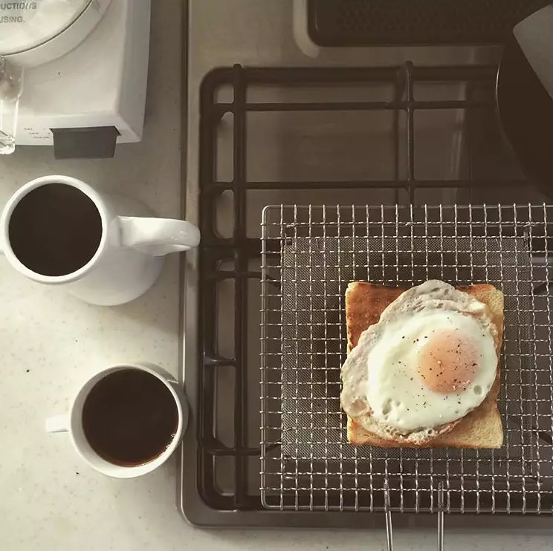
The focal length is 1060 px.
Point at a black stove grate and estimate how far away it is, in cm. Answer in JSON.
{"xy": [247, 248], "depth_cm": 83.0}
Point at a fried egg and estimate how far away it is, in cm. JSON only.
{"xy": [421, 362], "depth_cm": 74.4}
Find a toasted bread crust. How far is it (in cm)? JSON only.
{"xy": [458, 431], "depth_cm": 76.5}
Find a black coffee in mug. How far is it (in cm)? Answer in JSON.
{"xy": [129, 417], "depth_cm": 79.3}
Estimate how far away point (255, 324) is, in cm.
83.8
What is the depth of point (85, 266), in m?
0.716
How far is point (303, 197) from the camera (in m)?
0.844
